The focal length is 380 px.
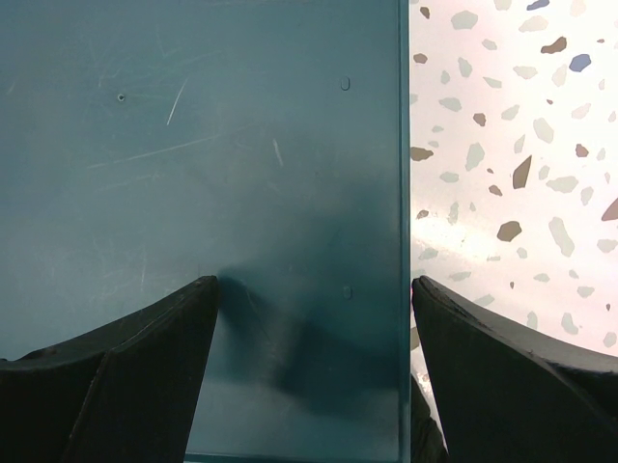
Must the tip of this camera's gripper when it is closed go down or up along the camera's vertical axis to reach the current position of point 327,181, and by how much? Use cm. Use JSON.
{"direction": "up", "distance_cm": 3.9}

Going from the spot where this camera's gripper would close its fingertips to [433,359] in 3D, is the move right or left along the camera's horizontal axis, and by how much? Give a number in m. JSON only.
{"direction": "right", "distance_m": 0.039}

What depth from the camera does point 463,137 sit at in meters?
0.29

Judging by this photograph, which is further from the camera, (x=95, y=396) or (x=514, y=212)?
(x=514, y=212)

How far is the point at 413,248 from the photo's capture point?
0.30m

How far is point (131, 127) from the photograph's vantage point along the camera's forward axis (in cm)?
15.3

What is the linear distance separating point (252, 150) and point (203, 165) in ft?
0.07

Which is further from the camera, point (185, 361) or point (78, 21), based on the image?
point (78, 21)

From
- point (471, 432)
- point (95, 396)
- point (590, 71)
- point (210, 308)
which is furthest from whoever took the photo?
point (590, 71)

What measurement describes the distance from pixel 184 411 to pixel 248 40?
13.3 centimetres

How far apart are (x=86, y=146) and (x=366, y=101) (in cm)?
11.5

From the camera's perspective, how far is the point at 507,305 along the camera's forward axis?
0.29m

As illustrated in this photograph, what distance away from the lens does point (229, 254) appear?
0.494ft

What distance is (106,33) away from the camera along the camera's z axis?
0.500ft

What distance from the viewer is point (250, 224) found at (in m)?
0.15

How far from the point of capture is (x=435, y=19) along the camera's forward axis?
0.29 metres

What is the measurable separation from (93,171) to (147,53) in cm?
5.3

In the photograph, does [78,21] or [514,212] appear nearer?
[78,21]

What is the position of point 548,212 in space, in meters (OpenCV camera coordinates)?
(0.177, -0.019, 0.287)

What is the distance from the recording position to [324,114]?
14.3 cm

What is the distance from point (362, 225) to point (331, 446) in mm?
89

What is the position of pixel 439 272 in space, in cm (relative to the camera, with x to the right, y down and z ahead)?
(9.7, 2.8, 29.9)

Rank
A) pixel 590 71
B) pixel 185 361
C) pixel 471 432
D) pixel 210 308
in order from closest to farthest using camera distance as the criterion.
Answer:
pixel 471 432 → pixel 185 361 → pixel 210 308 → pixel 590 71

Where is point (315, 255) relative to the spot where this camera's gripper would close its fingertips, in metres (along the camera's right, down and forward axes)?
(0.001, -0.011, -0.003)

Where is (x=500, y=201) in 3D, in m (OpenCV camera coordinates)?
(0.142, -0.028, 0.291)

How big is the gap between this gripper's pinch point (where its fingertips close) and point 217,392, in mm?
60

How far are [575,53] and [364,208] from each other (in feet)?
0.84
